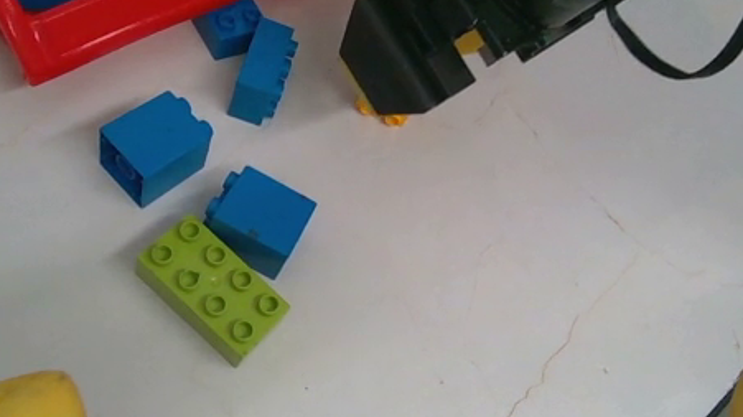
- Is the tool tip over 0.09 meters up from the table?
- yes
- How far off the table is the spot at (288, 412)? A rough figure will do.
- Measured up from the table, the spot at (288, 412) is at 0.00 meters.
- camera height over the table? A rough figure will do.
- The camera is 0.30 meters above the table.
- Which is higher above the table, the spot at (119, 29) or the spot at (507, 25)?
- Of the spot at (119, 29) and the spot at (507, 25), the spot at (507, 25) is higher.
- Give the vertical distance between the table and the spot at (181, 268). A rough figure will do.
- Relative to the table, the height of the spot at (181, 268) is 0.02 meters.
